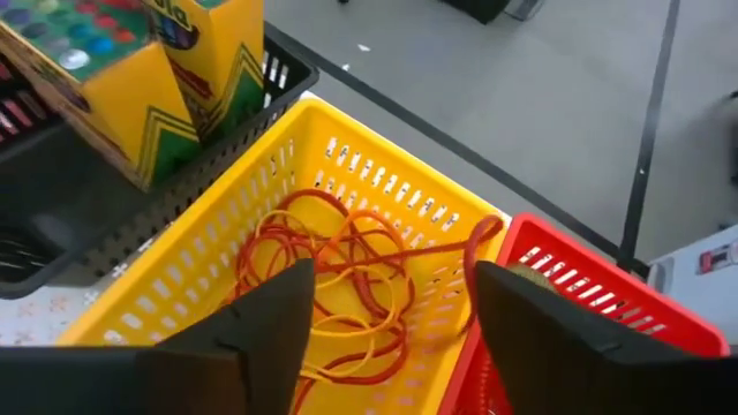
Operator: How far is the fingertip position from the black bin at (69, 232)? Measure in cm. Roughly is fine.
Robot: roughly 16 centimetres
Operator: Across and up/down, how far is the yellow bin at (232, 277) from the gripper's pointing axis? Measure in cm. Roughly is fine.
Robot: left 7 centimetres, down 4 centimetres
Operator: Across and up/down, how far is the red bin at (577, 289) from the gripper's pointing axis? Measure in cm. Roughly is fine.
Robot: right 10 centimetres, down 5 centimetres
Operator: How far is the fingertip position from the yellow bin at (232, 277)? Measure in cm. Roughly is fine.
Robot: roughly 10 centimetres
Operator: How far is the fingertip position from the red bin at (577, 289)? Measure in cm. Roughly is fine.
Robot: roughly 13 centimetres
